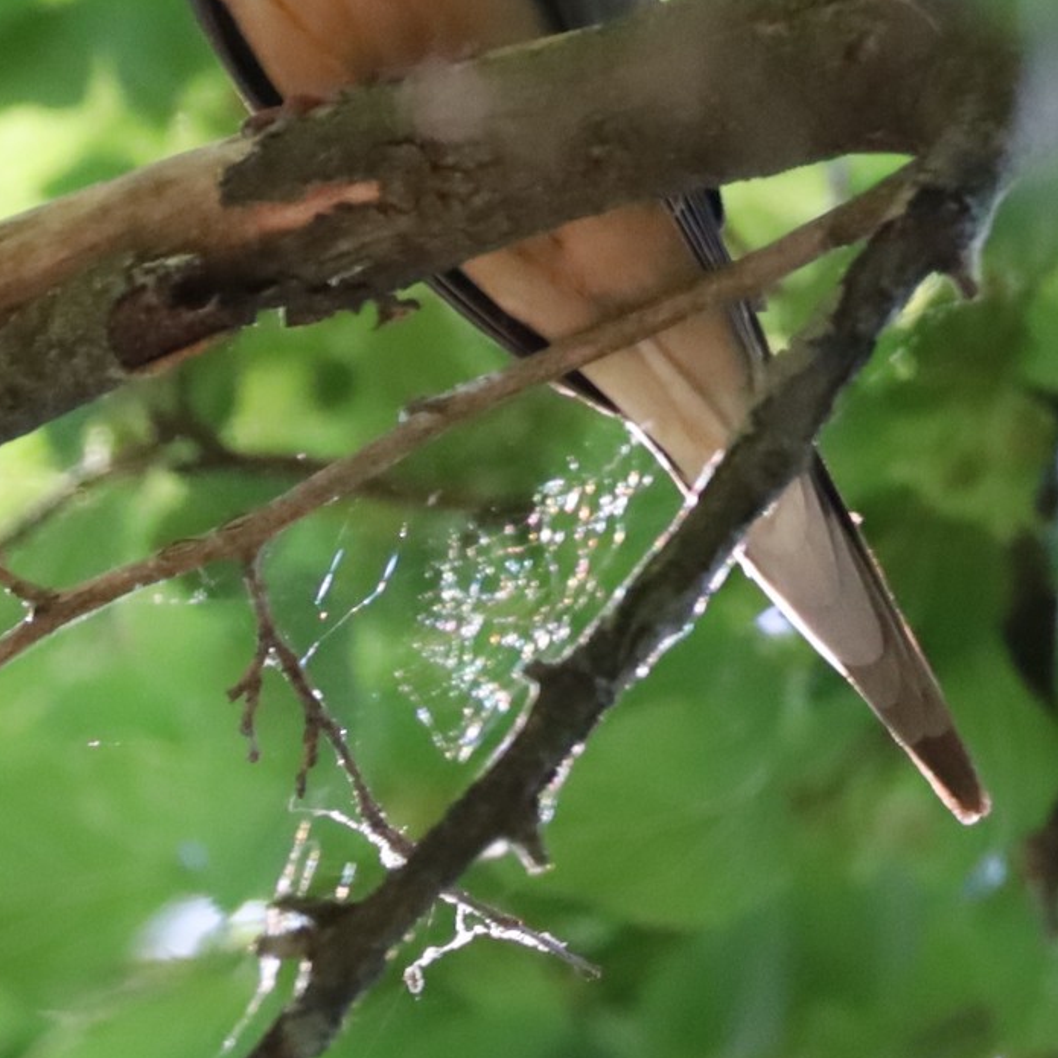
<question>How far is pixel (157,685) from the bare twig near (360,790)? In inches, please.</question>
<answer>3.2 inches</answer>
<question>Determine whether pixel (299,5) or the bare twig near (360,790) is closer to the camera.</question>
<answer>the bare twig near (360,790)</answer>
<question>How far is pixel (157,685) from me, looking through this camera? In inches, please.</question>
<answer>20.7 inches</answer>
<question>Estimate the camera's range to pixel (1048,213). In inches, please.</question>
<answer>21.2 inches</answer>
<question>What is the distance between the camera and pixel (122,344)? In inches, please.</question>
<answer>18.5 inches</answer>
